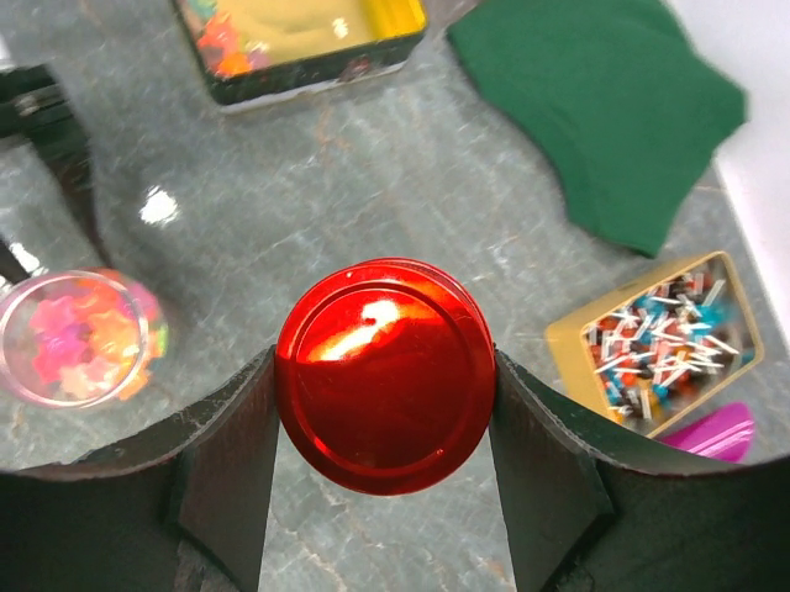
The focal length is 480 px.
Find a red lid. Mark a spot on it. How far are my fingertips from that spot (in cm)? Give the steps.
Where the fingertips would meet: at (386, 364), depth ~ 14.9 cm
Red lid: at (388, 370), depth ~ 13.0 cm
Ahead = object depth - fingertip depth = 13.0 - 14.9 = -1.9 cm
Right of the fingertips ~ 0.1 cm
Down from the fingertips ~ -0.1 cm
Straight-line distance = sqrt(ahead**2 + right**2 + down**2) = sqrt((-1.9)**2 + 0.1**2 + (-0.1)**2) = 1.9 cm
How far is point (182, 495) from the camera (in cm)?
7.4
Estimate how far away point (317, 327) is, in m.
0.133
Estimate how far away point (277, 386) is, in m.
0.134
